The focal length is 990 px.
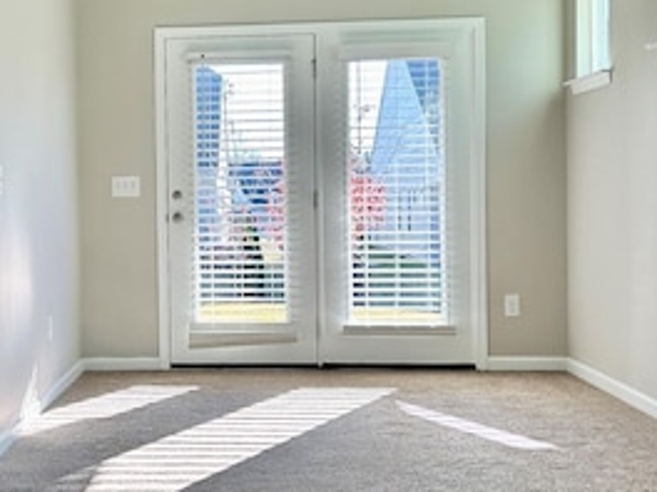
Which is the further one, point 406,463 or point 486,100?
point 486,100

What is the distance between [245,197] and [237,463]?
234 cm

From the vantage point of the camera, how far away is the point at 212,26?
5783mm

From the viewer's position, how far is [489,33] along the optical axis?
19.5ft

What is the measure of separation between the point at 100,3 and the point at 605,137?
114 inches

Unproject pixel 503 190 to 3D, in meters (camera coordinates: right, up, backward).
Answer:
(0.98, 0.33, -5.99)

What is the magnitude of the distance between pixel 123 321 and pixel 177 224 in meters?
0.67

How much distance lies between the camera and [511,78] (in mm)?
5950

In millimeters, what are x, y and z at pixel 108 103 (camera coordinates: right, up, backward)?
(-1305, 850, -5757)

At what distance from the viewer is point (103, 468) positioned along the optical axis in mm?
3670

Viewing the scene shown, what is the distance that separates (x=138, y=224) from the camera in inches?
229

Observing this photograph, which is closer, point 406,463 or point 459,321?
point 406,463

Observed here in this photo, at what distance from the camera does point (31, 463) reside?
3.69 meters

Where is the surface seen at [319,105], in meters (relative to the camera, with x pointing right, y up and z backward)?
(-0.06, 0.82, -5.87)

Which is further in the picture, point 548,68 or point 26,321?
point 548,68

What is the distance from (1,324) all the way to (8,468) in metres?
0.59

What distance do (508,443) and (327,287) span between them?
192cm

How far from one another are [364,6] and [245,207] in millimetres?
1360

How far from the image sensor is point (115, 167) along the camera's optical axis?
579 cm

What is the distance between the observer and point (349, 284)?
5.95 m

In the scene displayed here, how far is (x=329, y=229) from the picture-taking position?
19.4 feet
